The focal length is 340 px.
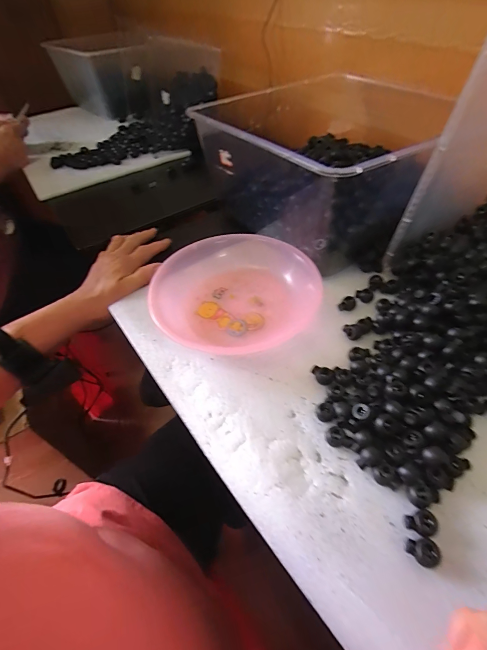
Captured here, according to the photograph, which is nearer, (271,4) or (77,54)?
(271,4)

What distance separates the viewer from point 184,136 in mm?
714

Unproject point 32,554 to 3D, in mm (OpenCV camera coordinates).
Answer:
(-121, 131, 192)

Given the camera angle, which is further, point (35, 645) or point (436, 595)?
point (436, 595)

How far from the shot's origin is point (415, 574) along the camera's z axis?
8.99 inches

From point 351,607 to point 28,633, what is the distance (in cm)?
19.1

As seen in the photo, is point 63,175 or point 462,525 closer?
point 462,525

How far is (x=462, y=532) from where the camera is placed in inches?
9.70

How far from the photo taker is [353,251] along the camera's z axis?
42.5cm

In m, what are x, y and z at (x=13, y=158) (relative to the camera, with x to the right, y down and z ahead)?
(-0.491, -0.356, 0.718)

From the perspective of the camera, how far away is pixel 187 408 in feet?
1.10

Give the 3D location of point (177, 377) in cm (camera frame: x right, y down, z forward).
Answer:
(-7.1, 5.6, 35.8)

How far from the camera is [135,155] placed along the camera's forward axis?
2.380ft

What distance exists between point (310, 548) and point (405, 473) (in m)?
0.09

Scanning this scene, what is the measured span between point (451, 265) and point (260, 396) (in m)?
0.27

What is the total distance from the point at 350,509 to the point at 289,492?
4.8cm

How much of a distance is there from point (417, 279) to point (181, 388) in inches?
11.72

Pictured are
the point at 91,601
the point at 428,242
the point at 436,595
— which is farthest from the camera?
the point at 428,242

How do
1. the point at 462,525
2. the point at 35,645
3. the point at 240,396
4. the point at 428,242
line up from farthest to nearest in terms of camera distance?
the point at 428,242
the point at 240,396
the point at 462,525
the point at 35,645

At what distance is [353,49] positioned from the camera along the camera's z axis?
2.172ft

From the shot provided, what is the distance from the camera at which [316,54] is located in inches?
27.87

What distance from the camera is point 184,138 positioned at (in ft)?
2.35

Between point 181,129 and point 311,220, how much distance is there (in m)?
0.48
